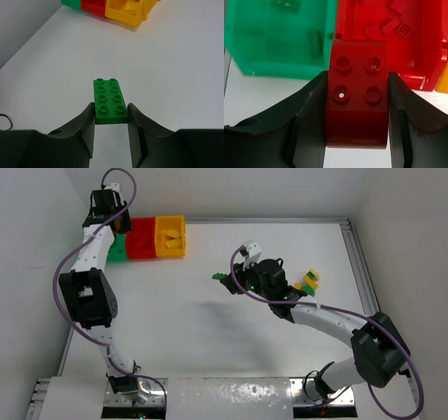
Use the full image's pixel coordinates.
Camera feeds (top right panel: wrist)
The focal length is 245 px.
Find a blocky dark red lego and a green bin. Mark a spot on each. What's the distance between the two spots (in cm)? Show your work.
Blocky dark red lego: pixel (357, 90), depth ≈ 12.3 cm
Green bin: pixel (234, 21), depth ≈ 26.4 cm
Gap in the image plane ≈ 14.9 cm
Depth gap = 26.4 - 12.3 = 14.1 cm
Straight-line distance = sqrt(gap in the image plane^2 + depth gap^2) = sqrt(14.9^2 + 14.1^2) = 20.5 cm
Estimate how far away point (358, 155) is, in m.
0.332
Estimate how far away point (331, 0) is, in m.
0.260
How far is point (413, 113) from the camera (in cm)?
8.2
